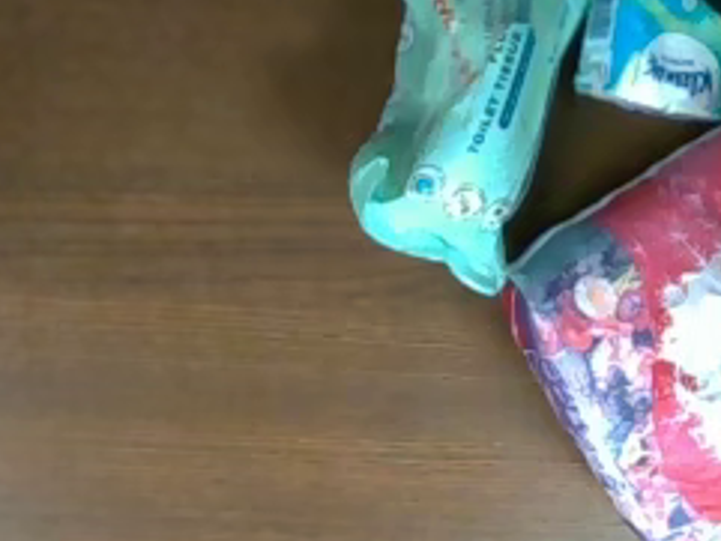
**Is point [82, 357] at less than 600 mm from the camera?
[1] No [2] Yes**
[2] Yes

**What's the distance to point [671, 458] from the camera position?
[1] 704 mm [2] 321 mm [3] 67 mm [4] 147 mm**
[2] 321 mm

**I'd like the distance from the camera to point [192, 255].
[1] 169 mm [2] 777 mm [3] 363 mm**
[3] 363 mm

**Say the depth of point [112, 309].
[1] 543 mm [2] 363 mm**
[2] 363 mm

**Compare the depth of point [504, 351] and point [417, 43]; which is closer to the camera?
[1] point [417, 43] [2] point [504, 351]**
[1] point [417, 43]

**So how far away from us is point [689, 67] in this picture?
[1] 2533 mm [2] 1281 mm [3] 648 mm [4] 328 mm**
[4] 328 mm

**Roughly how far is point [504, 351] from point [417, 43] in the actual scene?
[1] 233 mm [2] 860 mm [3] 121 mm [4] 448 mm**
[3] 121 mm

